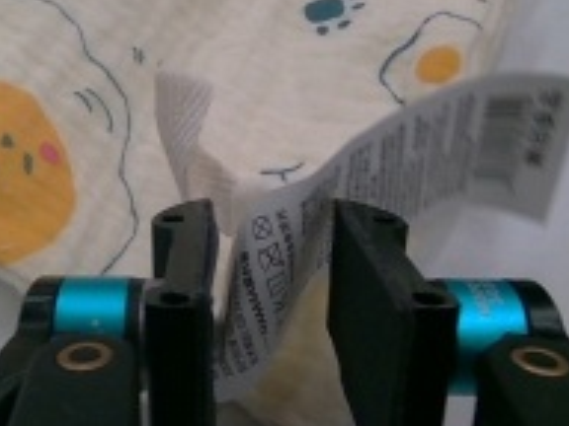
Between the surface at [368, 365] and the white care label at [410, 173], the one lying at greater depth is the white care label at [410, 173].
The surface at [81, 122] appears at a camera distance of 6 inches.
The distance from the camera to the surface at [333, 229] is 4 inches.
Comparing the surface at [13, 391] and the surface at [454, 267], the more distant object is the surface at [454, 267].
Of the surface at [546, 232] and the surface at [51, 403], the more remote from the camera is the surface at [546, 232].
